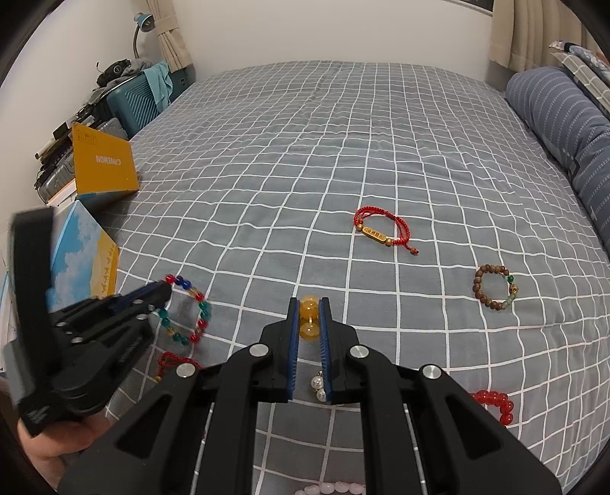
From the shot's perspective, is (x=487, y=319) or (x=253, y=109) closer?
(x=487, y=319)

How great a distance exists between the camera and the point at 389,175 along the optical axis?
1.131 ft

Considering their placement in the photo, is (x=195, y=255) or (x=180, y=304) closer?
(x=180, y=304)

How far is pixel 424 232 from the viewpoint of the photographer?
261mm

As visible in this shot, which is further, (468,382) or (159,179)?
(159,179)

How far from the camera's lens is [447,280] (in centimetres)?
21.7

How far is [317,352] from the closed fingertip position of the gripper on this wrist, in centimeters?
8.2

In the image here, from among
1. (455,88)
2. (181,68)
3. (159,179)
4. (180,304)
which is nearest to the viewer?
(180,304)

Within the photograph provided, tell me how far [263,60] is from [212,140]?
70.3 cm

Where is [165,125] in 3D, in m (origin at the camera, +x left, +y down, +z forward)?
(0.549, -0.462, 0.670)

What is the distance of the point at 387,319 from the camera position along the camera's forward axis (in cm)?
20.1

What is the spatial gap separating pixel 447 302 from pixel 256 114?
0.641 metres

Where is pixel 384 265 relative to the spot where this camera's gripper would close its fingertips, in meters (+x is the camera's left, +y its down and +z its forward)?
(-0.075, -0.018, 0.108)

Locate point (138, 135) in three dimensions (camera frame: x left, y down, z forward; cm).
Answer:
(69.6, -45.4, 67.6)

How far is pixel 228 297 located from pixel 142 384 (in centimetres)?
14.7

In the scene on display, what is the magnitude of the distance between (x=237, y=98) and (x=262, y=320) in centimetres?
82.6

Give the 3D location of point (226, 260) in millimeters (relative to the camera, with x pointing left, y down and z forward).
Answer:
(99, 14, 263)

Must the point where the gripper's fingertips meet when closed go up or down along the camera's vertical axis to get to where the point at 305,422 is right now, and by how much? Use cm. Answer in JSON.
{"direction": "down", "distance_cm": 10.7}

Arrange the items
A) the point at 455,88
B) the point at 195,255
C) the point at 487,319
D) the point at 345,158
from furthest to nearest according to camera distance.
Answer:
the point at 455,88
the point at 345,158
the point at 195,255
the point at 487,319

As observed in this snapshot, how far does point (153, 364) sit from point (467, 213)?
1.435 ft

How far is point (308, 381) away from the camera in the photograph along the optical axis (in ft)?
0.575

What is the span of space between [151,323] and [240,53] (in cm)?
120.2

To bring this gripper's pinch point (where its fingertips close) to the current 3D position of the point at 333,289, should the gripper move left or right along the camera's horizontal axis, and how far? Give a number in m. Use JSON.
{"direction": "right", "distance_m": 0.020}

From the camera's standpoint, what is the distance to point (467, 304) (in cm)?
19.8

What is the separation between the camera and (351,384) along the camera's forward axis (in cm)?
6.4

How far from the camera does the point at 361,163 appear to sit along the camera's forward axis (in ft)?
1.212

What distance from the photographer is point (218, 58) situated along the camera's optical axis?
2.739 ft
